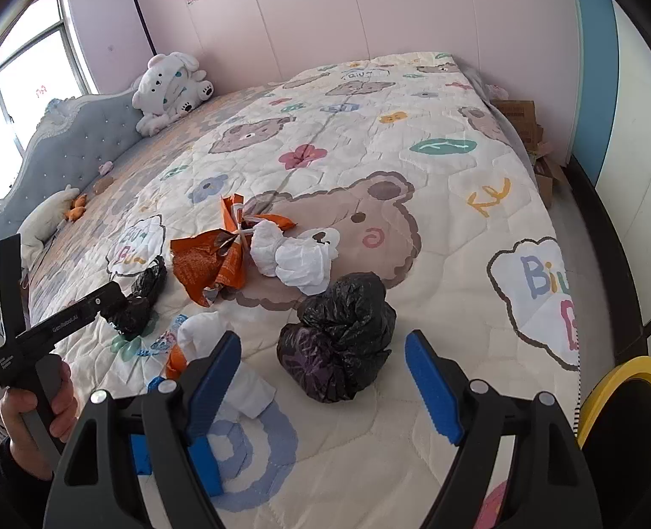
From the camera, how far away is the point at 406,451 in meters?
0.12

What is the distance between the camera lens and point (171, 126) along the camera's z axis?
4.453 feet

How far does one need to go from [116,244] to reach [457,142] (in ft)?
2.10

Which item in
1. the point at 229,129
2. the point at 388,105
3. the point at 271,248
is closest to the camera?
the point at 271,248

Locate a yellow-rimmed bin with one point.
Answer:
(611, 375)

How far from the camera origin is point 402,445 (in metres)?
0.13

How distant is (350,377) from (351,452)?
0.05m

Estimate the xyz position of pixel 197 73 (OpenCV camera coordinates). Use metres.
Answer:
(-0.964, -1.435, 1.395)

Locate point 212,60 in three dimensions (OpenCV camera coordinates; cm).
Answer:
(-83.4, -150.7, 135.3)

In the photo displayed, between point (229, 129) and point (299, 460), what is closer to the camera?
point (299, 460)

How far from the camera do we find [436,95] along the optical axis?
0.52m

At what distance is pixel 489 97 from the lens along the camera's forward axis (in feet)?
2.64

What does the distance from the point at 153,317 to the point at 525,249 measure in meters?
0.40

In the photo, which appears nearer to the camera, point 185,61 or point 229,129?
point 229,129

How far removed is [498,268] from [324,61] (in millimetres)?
1576

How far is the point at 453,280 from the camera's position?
0.20 metres

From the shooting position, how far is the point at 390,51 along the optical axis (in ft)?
3.37

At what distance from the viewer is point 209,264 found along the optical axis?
227 mm
